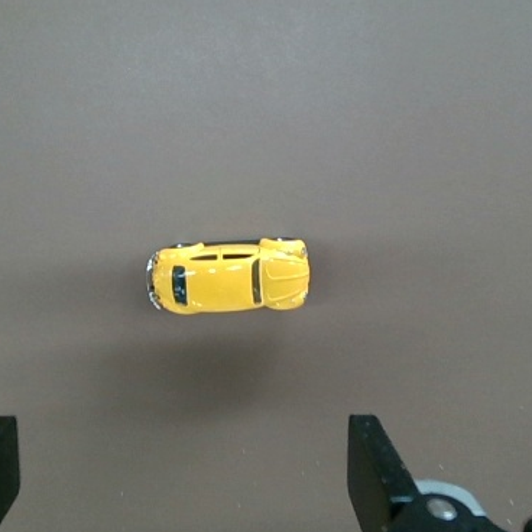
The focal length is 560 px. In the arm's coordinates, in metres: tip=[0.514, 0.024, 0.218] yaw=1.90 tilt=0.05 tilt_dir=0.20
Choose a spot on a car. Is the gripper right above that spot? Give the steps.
Car: pixel (227, 278)
Going straight down, the gripper lands at: (206, 266)
Offset right in the image ~ 0.013 m
Offset up in the image ~ -0.008 m
Image right, in the arm's axes = (cos(yaw), sin(yaw)) = (cos(1.90), sin(1.90)) = (-0.323, 0.946)
Image up, in the arm's axes = (-sin(yaw), cos(yaw)) = (-0.946, -0.323)
Move = offset right * image right + offset up * image up = 0.013 * (-0.323, 0.946) + (-0.008) * (-0.946, -0.323) = (0.003, 0.015) m
New position = tip + move = (0.514, 0.024) + (0.003, 0.015) = (0.517, 0.039) m
Length of the move = sqrt(0.003**2 + 0.015**2) = 0.015 m
Lined up (within 0.02 m)? 0.015 < 0.02, so yes
